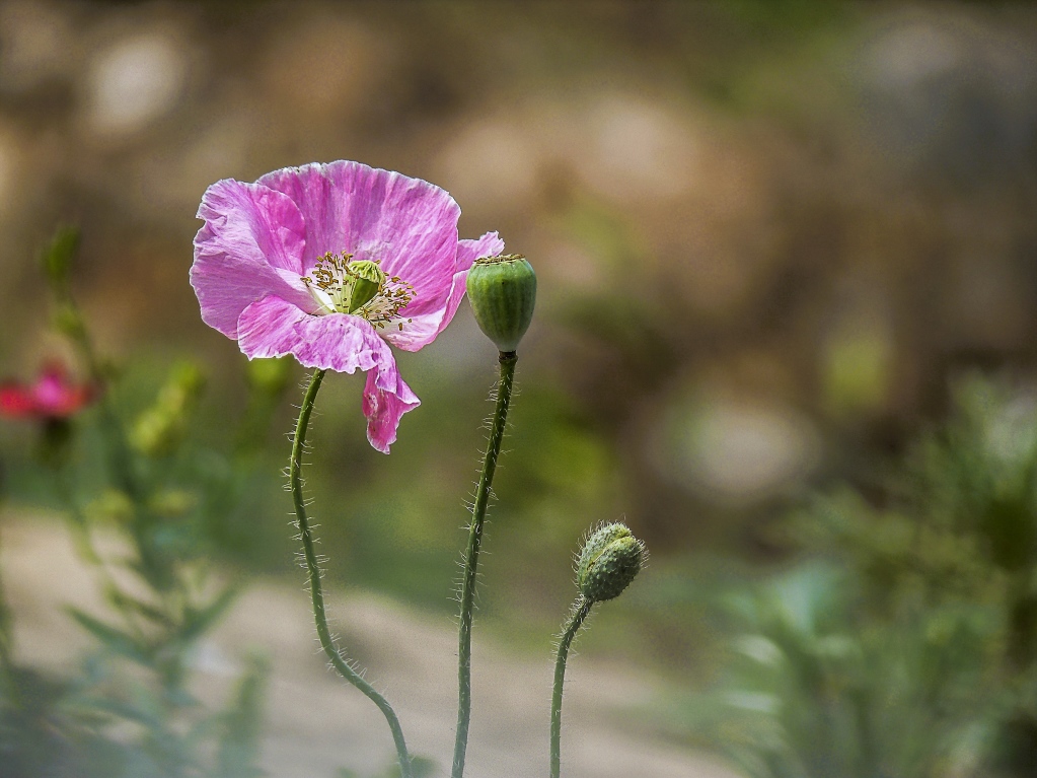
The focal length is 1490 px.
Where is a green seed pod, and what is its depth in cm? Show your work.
Position in the image: (502, 298)
Endpoints: (499, 257), (507, 352)
Apparent span = sqrt((507 - 499)^2 + (352 - 257)^2) = 95 px
True span: about 1.7 cm
Distance from the camera = focal length * true span / apparent span = 1490 * 1.7 / 95 = 26.7 cm
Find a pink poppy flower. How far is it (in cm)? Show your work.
Position in the image: (334, 273)
Endpoints: (197, 235), (458, 304)
Apparent span = sqrt((458 - 197)^2 + (304 - 235)^2) = 270 px
True span: about 5.2 cm
Distance from the camera = focal length * true span / apparent span = 1490 * 5.2 / 270 = 28.7 cm
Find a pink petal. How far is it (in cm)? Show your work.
Position in the image: (376, 223)
Endpoints: (275, 171), (453, 265)
Apparent span = sqrt((453 - 275)^2 + (265 - 171)^2) = 201 px
True span: about 3.9 cm
Distance from the camera = focal length * true span / apparent span = 1490 * 3.9 / 201 = 28.9 cm
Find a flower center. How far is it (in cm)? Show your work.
Position in the image: (359, 289)
Endpoints: (303, 276), (406, 305)
Apparent span = sqrt((406 - 303)^2 + (305 - 276)^2) = 107 px
True span: about 2.1 cm
Distance from the camera = focal length * true span / apparent span = 1490 * 2.1 / 107 = 29.2 cm
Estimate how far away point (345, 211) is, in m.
0.292
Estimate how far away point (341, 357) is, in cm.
26.7
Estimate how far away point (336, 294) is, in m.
0.291
